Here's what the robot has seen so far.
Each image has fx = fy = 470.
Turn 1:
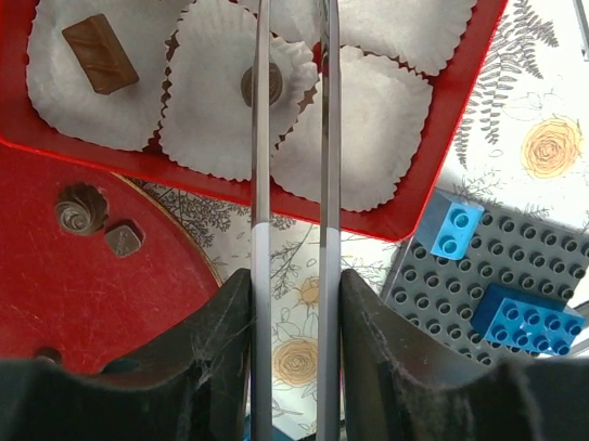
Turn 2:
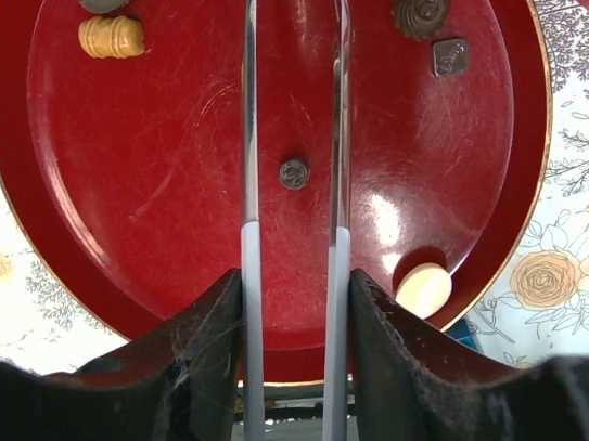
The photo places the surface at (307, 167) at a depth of 26.8 cm.
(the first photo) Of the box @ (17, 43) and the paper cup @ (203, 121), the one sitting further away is the paper cup.
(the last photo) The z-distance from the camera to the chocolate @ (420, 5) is 22.0 cm.
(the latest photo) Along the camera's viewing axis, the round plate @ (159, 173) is 28.5 cm out.
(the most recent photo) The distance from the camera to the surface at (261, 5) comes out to 24.4 cm.
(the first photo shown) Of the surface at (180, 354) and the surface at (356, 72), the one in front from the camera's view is the surface at (180, 354).
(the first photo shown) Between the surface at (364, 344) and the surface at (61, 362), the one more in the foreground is the surface at (364, 344).
